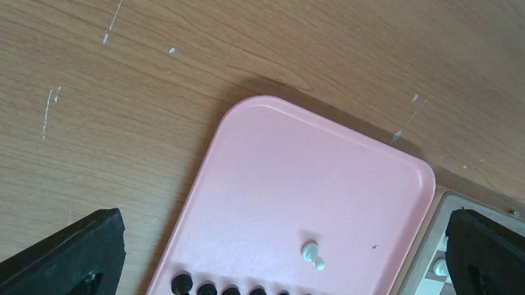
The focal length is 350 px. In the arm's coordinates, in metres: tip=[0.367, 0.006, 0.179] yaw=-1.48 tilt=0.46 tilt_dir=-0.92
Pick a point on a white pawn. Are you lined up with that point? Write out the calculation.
White pawn: pixel (310, 253)
Where the gripper would land: (194, 113)
Gap right in the image ≈ 0.088 m
Gap up in the image ≈ -0.126 m
Image right, in the arm's axes = (cos(yaw), sin(yaw)) = (cos(-1.48), sin(-1.48)) = (0.091, -0.996)
Image up, in the arm's axes = (-sin(yaw), cos(yaw)) = (0.996, 0.091)
Move = gap right * image right + gap up * image up = 0.088 * (0.091, -0.996) + (-0.126) * (0.996, 0.091) = (-0.117, -0.099) m
New position = tip + move = (0.367, 0.006) + (-0.117, -0.099) = (0.250, -0.093) m
Length of the move = sqrt((-0.117)^2 + (-0.099)^2) = 0.153 m
Lined up (within 0.02 m)? 0.153 >= 0.02, so no
